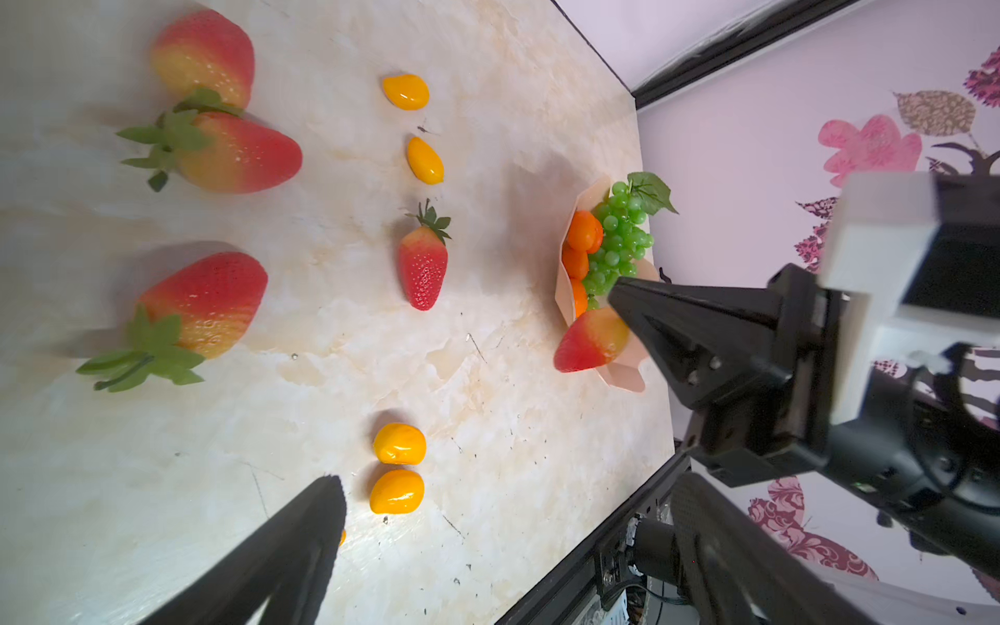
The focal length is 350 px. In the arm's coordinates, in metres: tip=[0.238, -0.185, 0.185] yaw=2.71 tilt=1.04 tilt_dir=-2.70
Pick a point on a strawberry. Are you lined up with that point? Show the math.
Strawberry: pixel (422, 259)
Where the gripper would land, going straight down: (291, 443)
Gap right in the picture ≈ 0.062 m
Gap up in the picture ≈ 0.117 m
Picture right, in the arm's axes = (cos(yaw), sin(yaw)) = (cos(2.71), sin(2.71)) = (-0.908, 0.418)
Picture up, in the arm's axes = (-sin(yaw), cos(yaw)) = (-0.418, -0.908)
Move = gap right * picture right + gap up * picture up = 0.062 * (-0.908, 0.418) + 0.117 * (-0.418, -0.908) = (-0.105, -0.080) m
Target = tip + move = (0.238, -0.185) + (-0.105, -0.080) = (0.133, -0.265) m
Distance to move = sqrt((-0.105)^2 + (-0.080)^2) = 0.132 m
Lined up (within 0.02 m)? 0.132 >= 0.02, so no
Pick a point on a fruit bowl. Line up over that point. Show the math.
Fruit bowl: pixel (623, 376)
Where the gripper would land, going straight down: (291, 443)
Gap right in the picture ≈ 0.354 m
Gap up in the picture ≈ 0.047 m
Picture right, in the arm's axes = (cos(yaw), sin(yaw)) = (cos(2.71), sin(2.71)) = (-0.908, 0.418)
Picture up, in the arm's axes = (-sin(yaw), cos(yaw)) = (-0.418, -0.908)
Move = gap right * picture right + gap up * picture up = 0.354 * (-0.908, 0.418) + 0.047 * (-0.418, -0.908) = (-0.341, 0.105) m
Target = tip + move = (0.238, -0.185) + (-0.341, 0.105) = (-0.103, -0.080) m
Distance to move = sqrt((-0.341)^2 + 0.105^2) = 0.357 m
Lined up before the move (within 0.02 m)? 0.357 >= 0.02, so no
